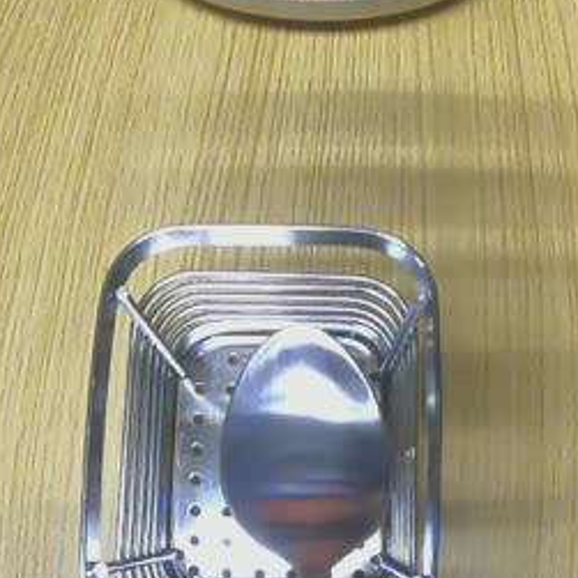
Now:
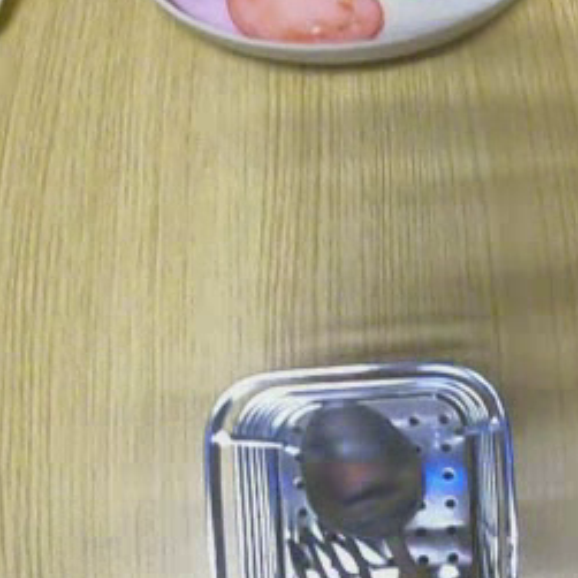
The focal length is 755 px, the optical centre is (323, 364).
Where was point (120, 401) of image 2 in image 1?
[16, 326]
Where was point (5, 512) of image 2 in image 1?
out of view
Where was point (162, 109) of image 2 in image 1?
[116, 49]
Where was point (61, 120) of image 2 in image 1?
[13, 51]
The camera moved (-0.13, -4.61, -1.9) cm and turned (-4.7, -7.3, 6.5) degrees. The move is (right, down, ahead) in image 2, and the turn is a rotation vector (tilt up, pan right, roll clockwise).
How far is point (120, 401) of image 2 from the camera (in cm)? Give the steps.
In image 1: (16, 326)
Lens distortion: too large to triangulate
Depth by eye ≈ 30.4 cm
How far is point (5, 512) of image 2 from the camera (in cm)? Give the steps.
In image 1: out of view, so can't triangulate
Depth by eye ≈ 30.6 cm
